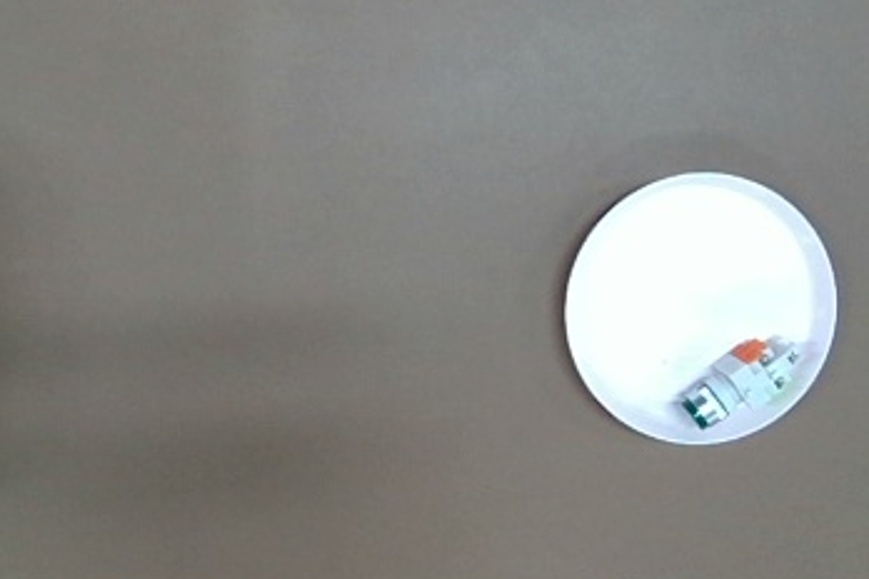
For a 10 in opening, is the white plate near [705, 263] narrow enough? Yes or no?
Yes.
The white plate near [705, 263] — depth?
25.7 in, roughly.
